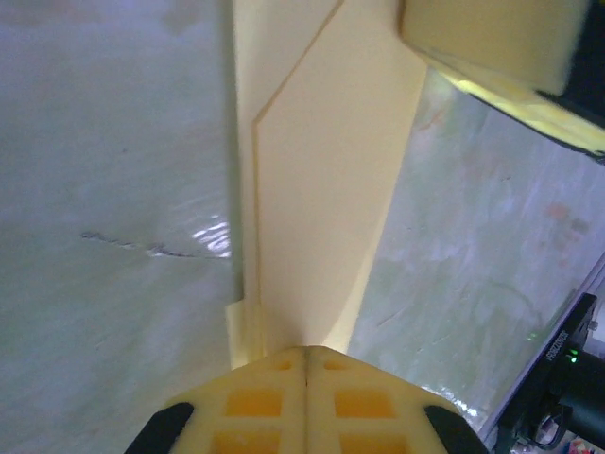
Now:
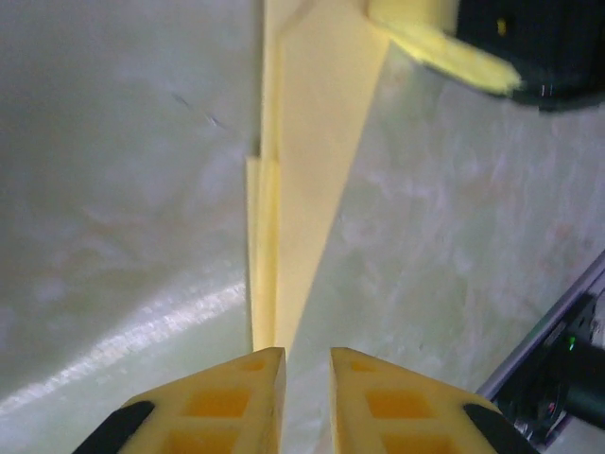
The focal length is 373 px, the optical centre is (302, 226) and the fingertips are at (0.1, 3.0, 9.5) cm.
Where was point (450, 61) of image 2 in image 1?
[524, 109]
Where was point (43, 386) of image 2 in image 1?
out of view
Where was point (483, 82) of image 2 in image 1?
[560, 134]
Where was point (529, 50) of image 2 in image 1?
out of view
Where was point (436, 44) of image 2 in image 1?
[511, 92]
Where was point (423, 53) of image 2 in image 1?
[478, 88]
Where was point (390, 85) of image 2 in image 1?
[426, 127]
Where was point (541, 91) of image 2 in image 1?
out of view
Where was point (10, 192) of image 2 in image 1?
out of view
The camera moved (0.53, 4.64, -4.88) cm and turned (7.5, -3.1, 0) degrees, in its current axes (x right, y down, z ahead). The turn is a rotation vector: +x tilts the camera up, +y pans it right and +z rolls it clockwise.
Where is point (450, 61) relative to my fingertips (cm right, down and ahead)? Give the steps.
In image 1: (524, 109)
Lens distortion: small
Without the rotation = (524, 109) rotated by (-7.5, 3.1, 0) degrees = (544, 158)
Disparity in y = 158 - 61 = 97 px
Pixels from centre = 158 - 226 = -68 px
Depth = (focal length · move down - pixels from centre · move ahead) / disparity = (373 · 4.64 - (-68) · (-4.88)) / 97 = (1730.72 - 331.84) / 97 = 1398.88 / 97 = 14.4 cm
Right of the camera ≈ 5.8 cm
Down from the camera ≈ -6.5 cm
From the fingertips = (right, down, depth) - fingertips = (5.8, -6.5, 14.4) - (0.1, 3.0, 9.5) = (5.7, -9.5, 4.9) cm
Would the fingertips close on that exact spot? no
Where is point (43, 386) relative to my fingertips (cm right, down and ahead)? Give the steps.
In image 1: out of view, so can't triangulate
Depth by eye ≈ 9.9 cm
Right of the camera = (x - centre x) · depth / focal length = (43 - 302) · 9.9 / 373 = -6.9 cm
Down from the camera = (y - centre y) · depth / focal length = (386 - 226) · 9.9 / 373 = 4.2 cm
From the fingertips = (right, down, depth) - fingertips = (-6.9, 4.2, 9.9) - (0.1, 3.0, 9.5) = (-7.0, 1.2, 0.4) cm
Would the fingertips close on that exact spot? no
